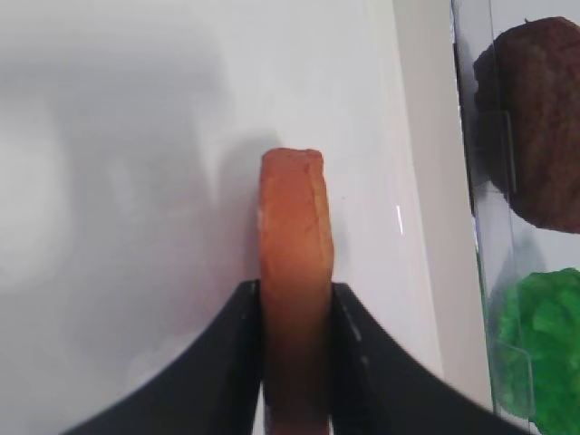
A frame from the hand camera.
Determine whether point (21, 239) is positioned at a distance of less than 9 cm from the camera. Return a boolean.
false
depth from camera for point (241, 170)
The camera sees point (241, 170) at a depth of 17.4 cm.
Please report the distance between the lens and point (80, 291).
Point (80, 291) appears at a camera distance of 15.2 cm.
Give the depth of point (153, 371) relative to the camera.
The distance from the camera to point (153, 371) is 16.6 cm.
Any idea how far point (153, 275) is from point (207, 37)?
The segment joining point (153, 275) and point (207, 37) has a length of 8.9 cm.
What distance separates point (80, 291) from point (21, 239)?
The Euclidean distance from point (80, 291) to point (21, 239) measures 2.5 cm.
